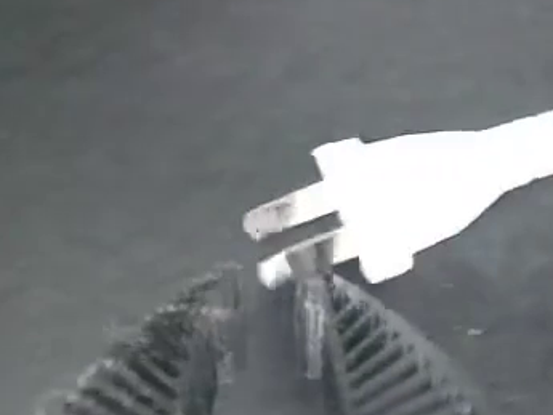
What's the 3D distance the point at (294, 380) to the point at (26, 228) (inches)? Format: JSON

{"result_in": 2.2}

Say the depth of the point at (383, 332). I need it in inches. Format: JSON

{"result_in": 4.3}

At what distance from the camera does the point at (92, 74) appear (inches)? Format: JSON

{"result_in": 4.7}

